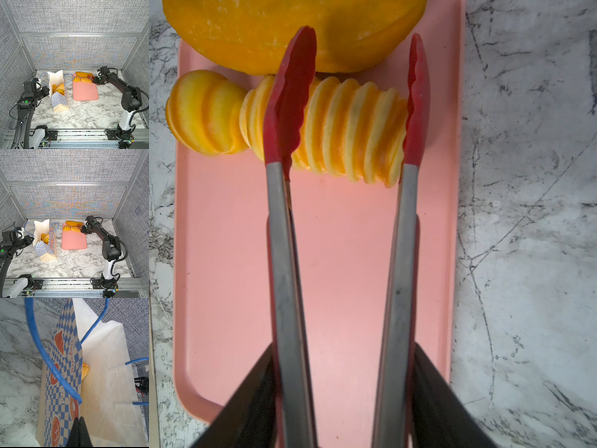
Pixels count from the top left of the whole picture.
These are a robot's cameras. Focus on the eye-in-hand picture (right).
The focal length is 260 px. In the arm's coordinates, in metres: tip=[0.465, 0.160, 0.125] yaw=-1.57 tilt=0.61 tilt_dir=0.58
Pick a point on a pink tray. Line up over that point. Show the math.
Pink tray: at (338, 249)
Where the gripper would land: (393, 286)
Error right in the picture ≈ -0.045 m
Error up in the picture ≈ 0.025 m
Picture right, in the arm's axes = (cos(yaw), sin(yaw)) = (cos(-1.57), sin(-1.57)) = (0.001, -1.000)
Picture up, in the arm's axes = (-sin(yaw), cos(yaw)) = (1.000, 0.001)
Move = error right × picture right + error up × picture up = -0.045 × (0.001, -1.000) + 0.025 × (1.000, 0.001) = (0.025, 0.045) m
Target = tip + move = (0.465, 0.160) + (0.025, 0.045) = (0.490, 0.205) m
Length of the move = √(0.025² + 0.045²) = 0.051 m
Lined up before moving (within 0.02 m)? 0.051 ≥ 0.02, so no
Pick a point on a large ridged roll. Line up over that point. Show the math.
Large ridged roll: at (346, 126)
Where the gripper would land: (393, 286)
Error right in the picture ≈ -0.021 m
Error up in the picture ≈ 0.103 m
Picture right, in the arm's axes = (cos(yaw), sin(yaw)) = (cos(-1.57), sin(-1.57)) = (0.001, -1.000)
Picture up, in the arm's axes = (-sin(yaw), cos(yaw)) = (1.000, 0.001)
Move = error right × picture right + error up × picture up = -0.021 × (0.001, -1.000) + 0.103 × (1.000, 0.001) = (0.103, 0.021) m
Target = tip + move = (0.465, 0.160) + (0.103, 0.021) = (0.568, 0.181) m
Length of the move = √(0.103² + 0.021²) = 0.105 m
Lined up before moving (within 0.02 m)? 0.105 ≥ 0.02, so no
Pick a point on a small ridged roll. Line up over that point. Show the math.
Small ridged roll: at (202, 115)
Where the gripper would land: (393, 286)
Error right in the picture ≈ -0.148 m
Error up in the picture ≈ 0.128 m
Picture right, in the arm's axes = (cos(yaw), sin(yaw)) = (cos(-1.57), sin(-1.57)) = (0.001, -1.000)
Picture up, in the arm's axes = (-sin(yaw), cos(yaw)) = (1.000, 0.001)
Move = error right × picture right + error up × picture up = -0.148 × (0.001, -1.000) + 0.128 × (1.000, 0.001) = (0.128, 0.148) m
Target = tip + move = (0.465, 0.160) + (0.128, 0.148) = (0.593, 0.308) m
Length of the move = √(0.128² + 0.148²) = 0.196 m
Lined up before moving (within 0.02 m)? 0.196 ≥ 0.02, so no
